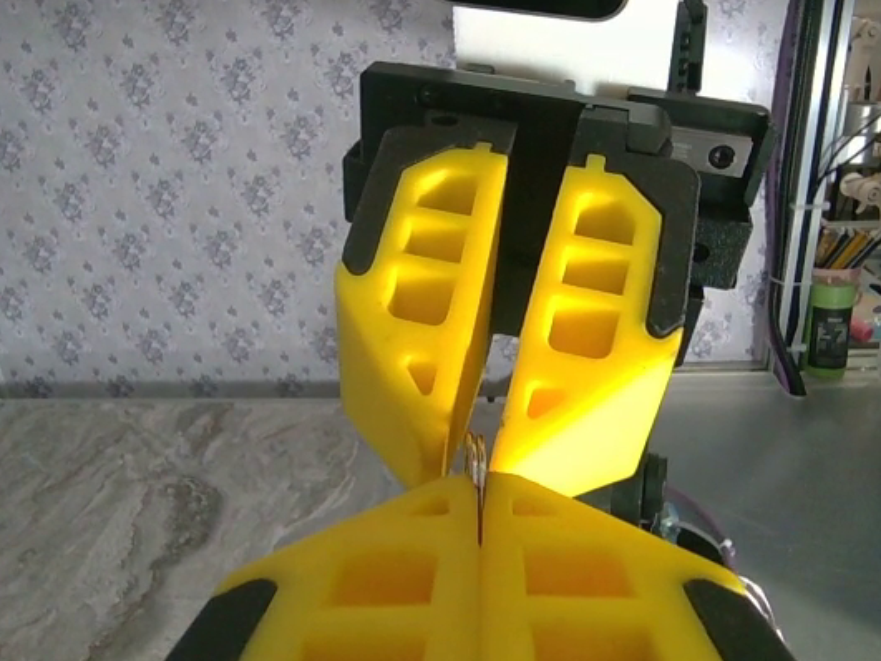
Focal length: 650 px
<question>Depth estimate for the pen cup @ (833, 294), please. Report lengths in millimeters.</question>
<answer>Close to 719 millimeters.</answer>
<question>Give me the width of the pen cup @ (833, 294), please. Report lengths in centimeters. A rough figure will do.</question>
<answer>Looks like 5 centimeters.</answer>
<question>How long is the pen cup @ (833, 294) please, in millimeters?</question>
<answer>Looks like 120 millimeters.</answer>
